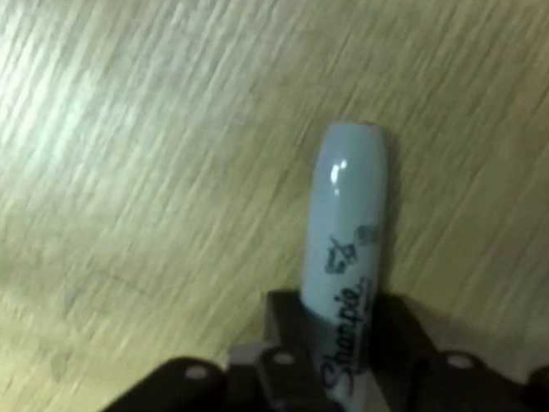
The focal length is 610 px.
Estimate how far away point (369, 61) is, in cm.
16.1
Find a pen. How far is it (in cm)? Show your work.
Location: (350, 186)
Opposite edges: (302, 270), (378, 279)
Span in the image = sqrt((378 - 302)^2 + (279 - 270)^2) = 77 px
True span ≈ 2.0 cm
Distance = focal length * true span / span in the image = 610 * 2.0 / 77 = 15.8 cm
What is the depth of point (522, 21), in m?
0.155
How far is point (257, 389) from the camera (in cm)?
12.3
